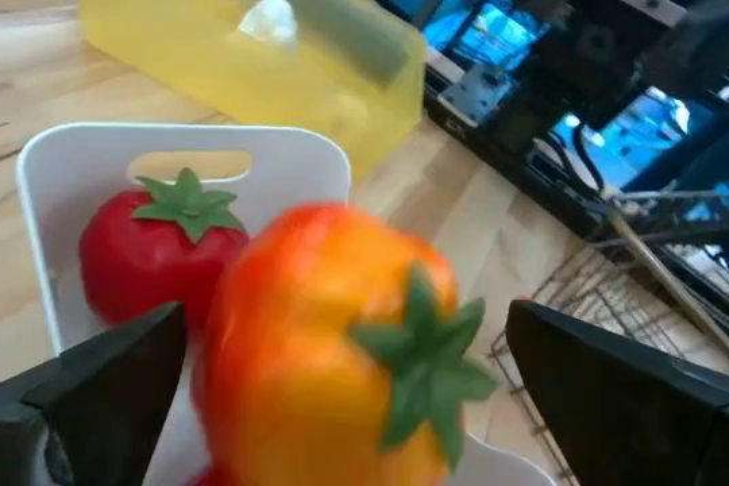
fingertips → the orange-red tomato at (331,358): 2 centimetres.
